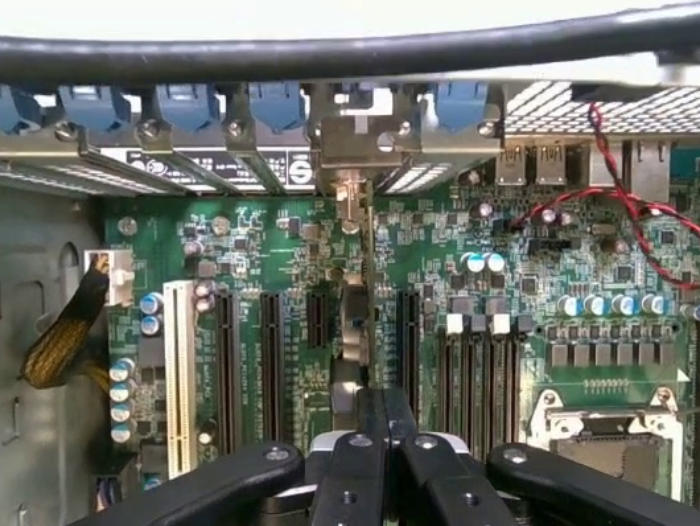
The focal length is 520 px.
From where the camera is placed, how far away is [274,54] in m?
0.084

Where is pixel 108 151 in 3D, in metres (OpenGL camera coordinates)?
(-0.061, 0.028, -0.130)

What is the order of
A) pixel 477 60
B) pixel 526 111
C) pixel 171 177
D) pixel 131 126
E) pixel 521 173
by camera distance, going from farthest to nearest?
pixel 521 173 → pixel 171 177 → pixel 526 111 → pixel 131 126 → pixel 477 60

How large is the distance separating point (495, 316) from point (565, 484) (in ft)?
0.432

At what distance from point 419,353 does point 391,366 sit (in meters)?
0.014

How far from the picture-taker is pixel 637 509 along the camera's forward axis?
86mm

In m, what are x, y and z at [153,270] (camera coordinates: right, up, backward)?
(-0.089, -0.003, -0.233)

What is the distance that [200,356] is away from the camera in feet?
0.767

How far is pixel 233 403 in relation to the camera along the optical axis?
0.761 ft

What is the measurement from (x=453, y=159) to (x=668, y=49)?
0.192 ft

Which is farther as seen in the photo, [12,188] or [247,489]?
[12,188]

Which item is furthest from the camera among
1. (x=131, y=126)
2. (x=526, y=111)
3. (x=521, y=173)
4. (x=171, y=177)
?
(x=521, y=173)

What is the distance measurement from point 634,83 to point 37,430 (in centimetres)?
21.5

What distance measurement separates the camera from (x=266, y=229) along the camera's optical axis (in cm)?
23.6

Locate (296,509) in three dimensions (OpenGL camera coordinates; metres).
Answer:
(-0.010, -0.048, -0.101)

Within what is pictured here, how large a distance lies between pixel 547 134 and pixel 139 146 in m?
0.148

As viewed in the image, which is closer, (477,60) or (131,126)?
(477,60)

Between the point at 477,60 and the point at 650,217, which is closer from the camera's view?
the point at 477,60

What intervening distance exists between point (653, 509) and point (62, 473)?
0.212 m

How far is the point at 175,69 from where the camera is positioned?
83 millimetres

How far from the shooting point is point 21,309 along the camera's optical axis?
7.13 inches

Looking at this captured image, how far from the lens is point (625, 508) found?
0.087 m

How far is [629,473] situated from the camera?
0.809ft
